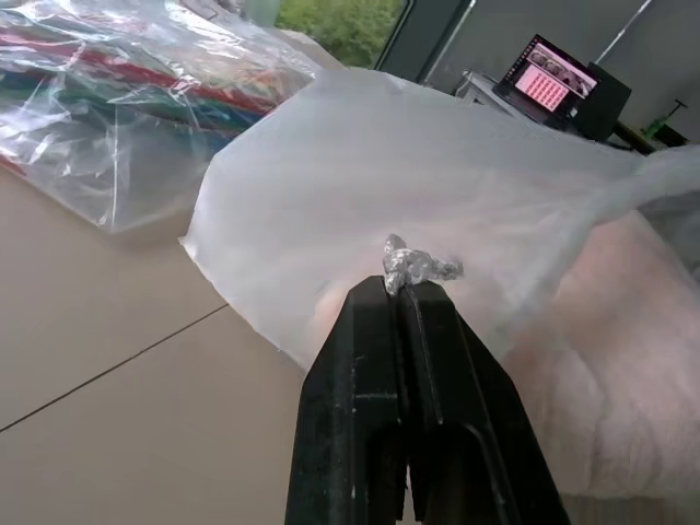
From the look of it, the surface at (86, 89) is 29 centimetres from the camera.
Given the surface at (124, 243) and the surface at (301, 438), the farther one from the lens is the surface at (124, 243).
In terms of distance to the camera, between the surface at (15, 37) and the surface at (201, 62) the larger belongs to the surface at (201, 62).
Comparing the surface at (181, 354) with the surface at (95, 19), the object at greater depth is the surface at (95, 19).
The real-world distance between the surface at (15, 37) and the surface at (86, 89) is approximately 7 centimetres.
